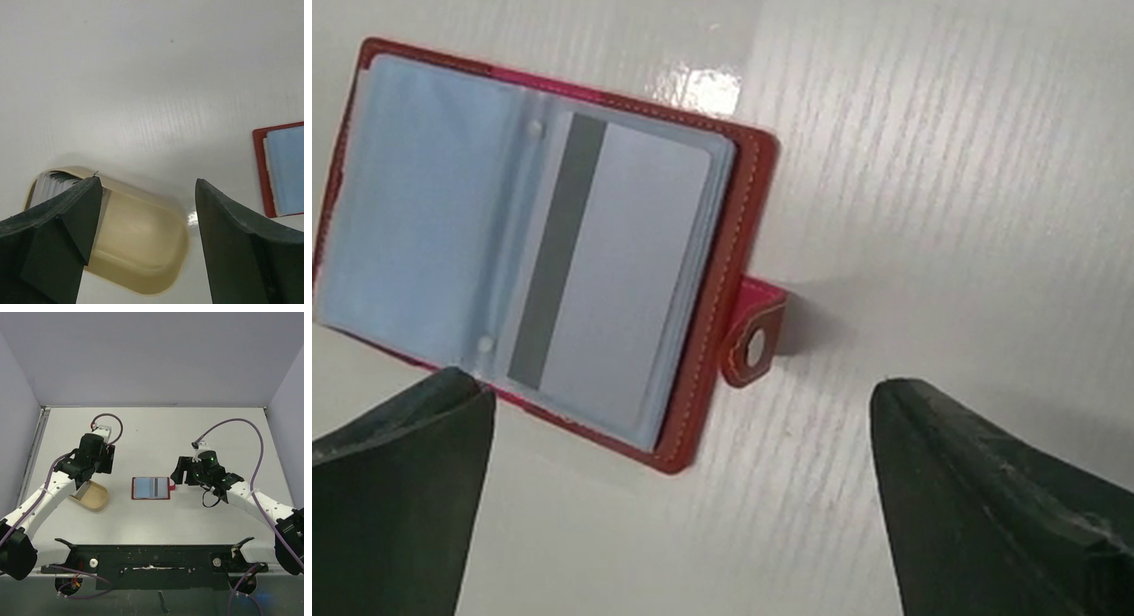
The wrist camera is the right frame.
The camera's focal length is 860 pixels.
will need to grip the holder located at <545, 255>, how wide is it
101 mm

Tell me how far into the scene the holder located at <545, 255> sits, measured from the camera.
267 mm

